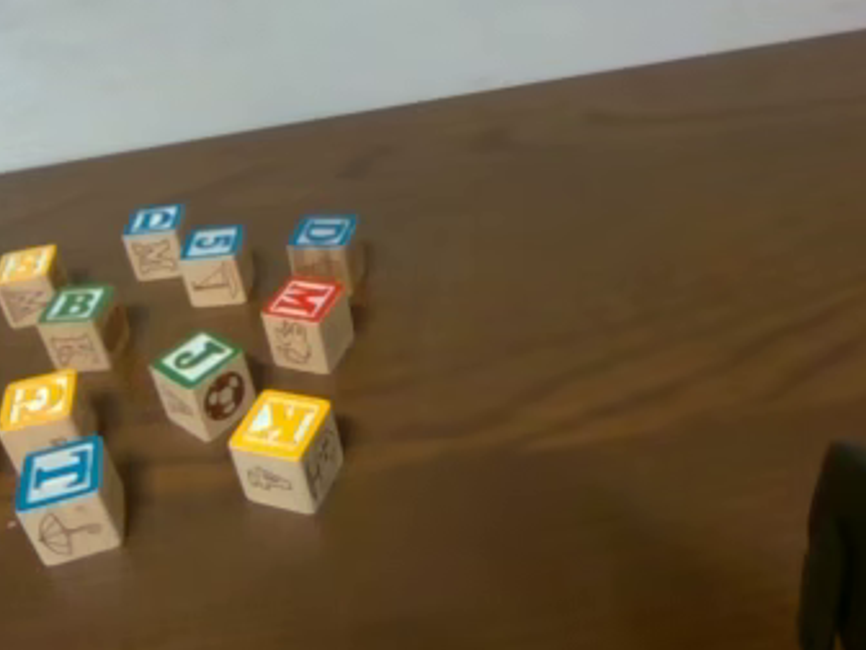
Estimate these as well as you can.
- width of the block seen at <287, 442> in scene: 0.043m.
- the block seen at <287, 442> depth (from camera): 0.300m.
